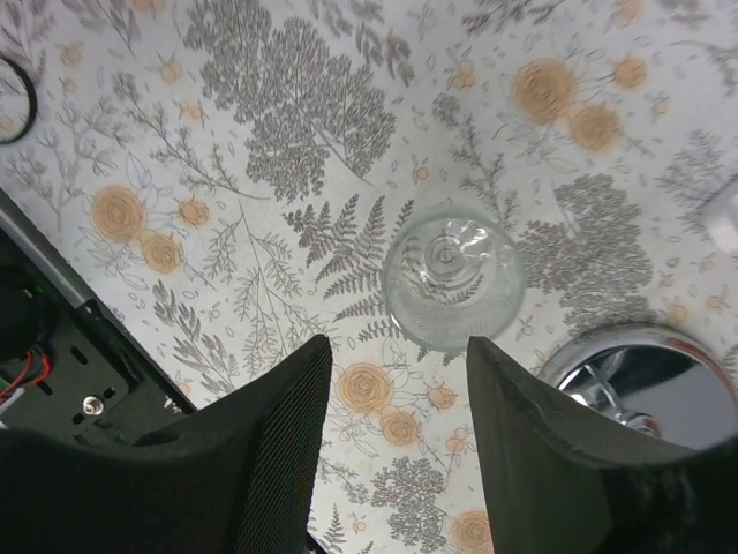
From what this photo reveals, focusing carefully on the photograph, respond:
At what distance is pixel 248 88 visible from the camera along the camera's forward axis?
337 mm

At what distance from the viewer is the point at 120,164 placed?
0.358 m

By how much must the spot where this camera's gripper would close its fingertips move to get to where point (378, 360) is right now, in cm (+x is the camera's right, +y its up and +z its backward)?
(-0.1, -4.1, -21.4)

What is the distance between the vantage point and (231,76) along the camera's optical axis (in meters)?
0.337

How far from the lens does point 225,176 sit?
0.350m

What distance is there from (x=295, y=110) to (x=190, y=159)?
8.1 cm

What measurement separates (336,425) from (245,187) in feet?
0.608

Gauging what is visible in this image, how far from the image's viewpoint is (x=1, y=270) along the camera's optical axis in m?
0.367

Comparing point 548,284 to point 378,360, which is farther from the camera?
point 378,360

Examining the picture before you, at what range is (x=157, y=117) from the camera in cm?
34.8

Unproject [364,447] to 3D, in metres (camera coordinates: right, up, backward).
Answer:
(-0.002, -0.129, -0.377)

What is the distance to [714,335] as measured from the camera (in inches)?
13.01

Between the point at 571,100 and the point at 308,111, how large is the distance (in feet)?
0.563

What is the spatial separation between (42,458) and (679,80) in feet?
1.223

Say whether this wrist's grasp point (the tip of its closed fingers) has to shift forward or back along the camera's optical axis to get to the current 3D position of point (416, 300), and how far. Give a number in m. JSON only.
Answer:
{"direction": "forward", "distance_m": 0.198}

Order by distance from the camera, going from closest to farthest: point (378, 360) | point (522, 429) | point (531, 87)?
point (522, 429) < point (531, 87) < point (378, 360)

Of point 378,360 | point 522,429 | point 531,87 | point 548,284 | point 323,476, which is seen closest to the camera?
point 522,429

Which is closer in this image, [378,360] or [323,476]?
[378,360]

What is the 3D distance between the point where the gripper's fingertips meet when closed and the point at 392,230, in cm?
20.2

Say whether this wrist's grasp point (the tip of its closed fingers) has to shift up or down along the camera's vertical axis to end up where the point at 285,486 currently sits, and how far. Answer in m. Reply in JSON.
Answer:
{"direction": "down", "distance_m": 0.018}

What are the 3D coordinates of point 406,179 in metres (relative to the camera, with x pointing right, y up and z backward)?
(0.026, 0.065, -0.336)

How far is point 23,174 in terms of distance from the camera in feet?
1.206

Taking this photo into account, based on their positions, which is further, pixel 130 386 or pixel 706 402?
pixel 130 386

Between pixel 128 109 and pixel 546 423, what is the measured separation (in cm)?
35.9

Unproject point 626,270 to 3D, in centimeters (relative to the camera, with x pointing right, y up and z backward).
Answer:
(17.7, 0.4, -33.0)

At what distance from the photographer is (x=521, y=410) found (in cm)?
8.6

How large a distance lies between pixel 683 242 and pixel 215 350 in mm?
339
